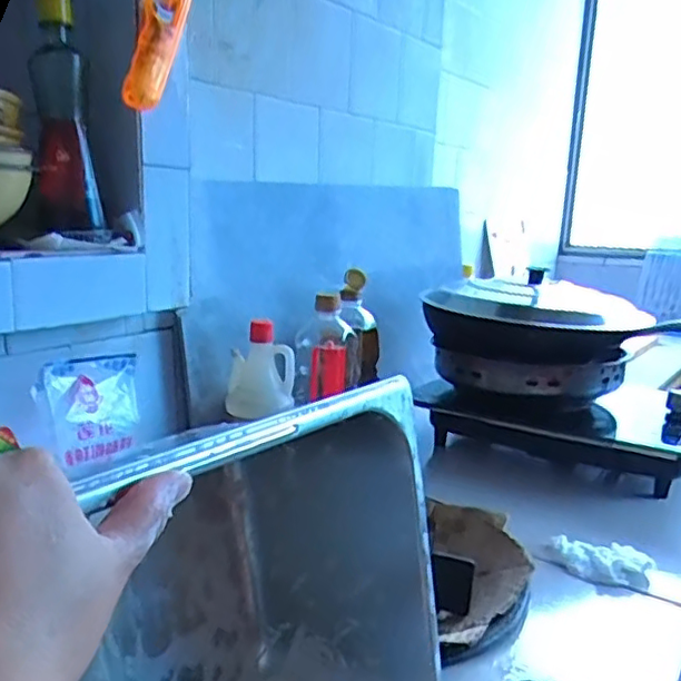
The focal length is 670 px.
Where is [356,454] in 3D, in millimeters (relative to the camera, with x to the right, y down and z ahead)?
(10, 74, 432)

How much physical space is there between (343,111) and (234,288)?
0.366 meters

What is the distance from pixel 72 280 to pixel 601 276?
2.005 m

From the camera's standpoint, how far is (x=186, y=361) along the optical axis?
33.11 inches

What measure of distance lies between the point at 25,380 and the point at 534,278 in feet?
2.353

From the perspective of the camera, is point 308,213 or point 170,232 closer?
point 170,232

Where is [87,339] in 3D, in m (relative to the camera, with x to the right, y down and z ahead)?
(-0.290, 0.000, 0.755)

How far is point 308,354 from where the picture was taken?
35.58 inches

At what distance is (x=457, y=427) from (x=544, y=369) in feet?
0.560

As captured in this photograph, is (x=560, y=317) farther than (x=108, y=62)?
Yes

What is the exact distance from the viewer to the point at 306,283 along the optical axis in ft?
3.441

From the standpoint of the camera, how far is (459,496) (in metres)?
1.170

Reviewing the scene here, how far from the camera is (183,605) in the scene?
455mm

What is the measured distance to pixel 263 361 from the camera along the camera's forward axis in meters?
0.844

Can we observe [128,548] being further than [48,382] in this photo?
No

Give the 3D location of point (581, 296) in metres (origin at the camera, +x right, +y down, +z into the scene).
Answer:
(0.350, -0.062, 1.015)

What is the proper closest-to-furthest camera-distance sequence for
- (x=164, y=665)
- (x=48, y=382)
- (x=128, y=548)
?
(x=128, y=548) → (x=164, y=665) → (x=48, y=382)

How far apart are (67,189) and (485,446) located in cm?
70.4

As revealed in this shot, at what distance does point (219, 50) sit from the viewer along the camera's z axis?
0.870 meters

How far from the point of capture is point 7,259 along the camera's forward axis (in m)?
0.570

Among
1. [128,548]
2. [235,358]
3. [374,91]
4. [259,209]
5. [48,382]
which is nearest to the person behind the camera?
[128,548]

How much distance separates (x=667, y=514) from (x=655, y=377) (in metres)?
0.927

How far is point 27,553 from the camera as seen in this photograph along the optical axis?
18.6 cm
